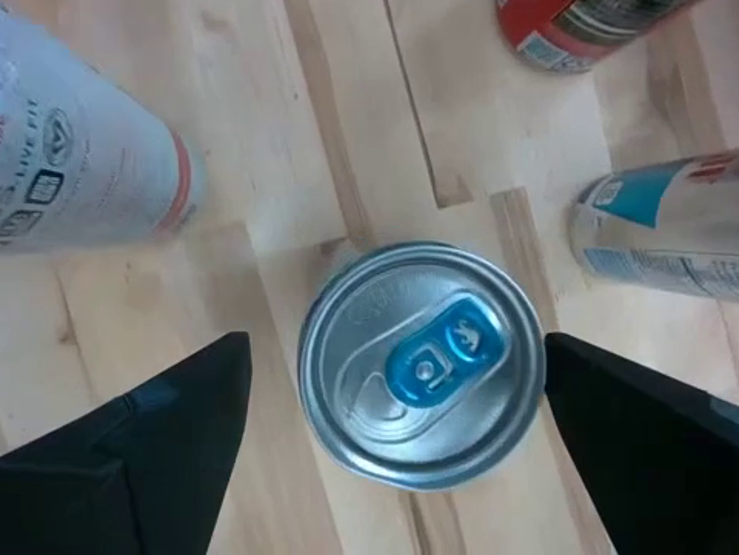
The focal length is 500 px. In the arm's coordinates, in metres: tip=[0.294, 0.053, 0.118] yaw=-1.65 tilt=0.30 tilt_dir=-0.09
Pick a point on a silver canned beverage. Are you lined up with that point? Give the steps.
Silver canned beverage: pixel (424, 359)
Where the gripper would land: (410, 358)
Gap right in the image ≈ 0.003 m
Gap up in the image ≈ -0.001 m
Image right, in the arm's axes = (cos(yaw), sin(yaw)) = (cos(-1.65), sin(-1.65)) = (-0.079, -0.997)
Image up, in the arm's axes = (-sin(yaw), cos(yaw)) = (0.997, -0.079)
Move = gap right · image right + gap up · image up = 0.003 · (-0.079, -0.997) + (-0.001) · (0.997, -0.079) = (-0.001, -0.003) m
Target = tip + move = (0.294, 0.053) + (-0.001, -0.003) = (0.293, 0.050) m
Length of the move = √((-0.001)² + (-0.003)²) = 0.003 m
Lined up (within 0.02 m)? 0.003 < 0.02, so yes
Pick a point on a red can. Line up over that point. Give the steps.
Red can: pixel (561, 33)
Where the gripper would land: (410, 358)
Gap right in the image ≈ 0.067 m
Gap up in the image ≈ 0.108 m
Image right, in the arm's axes = (cos(yaw), sin(yaw)) = (cos(-1.65), sin(-1.65)) = (-0.079, -0.997)
Image up, in the arm's axes = (-sin(yaw), cos(yaw)) = (0.997, -0.079)
Move = gap right · image right + gap up · image up = 0.067 · (-0.079, -0.997) + 0.108 · (0.997, -0.079) = (0.102, -0.075) m
Target = tip + move = (0.294, 0.053) + (0.102, -0.075) = (0.396, -0.022) m
Length of the move = √(0.102² + (-0.075)²) = 0.127 m
Lined up before moving (within 0.02 m)? 0.127 ≥ 0.02, so no
